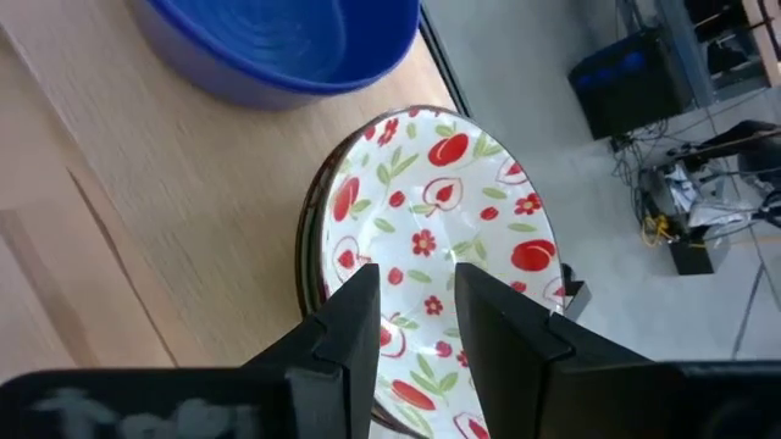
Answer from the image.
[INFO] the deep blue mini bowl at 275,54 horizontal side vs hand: left
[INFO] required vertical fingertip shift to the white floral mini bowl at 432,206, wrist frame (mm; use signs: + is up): +3
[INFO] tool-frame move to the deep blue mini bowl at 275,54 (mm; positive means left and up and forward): (+64, +63, +106)
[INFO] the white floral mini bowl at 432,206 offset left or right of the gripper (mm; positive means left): -8
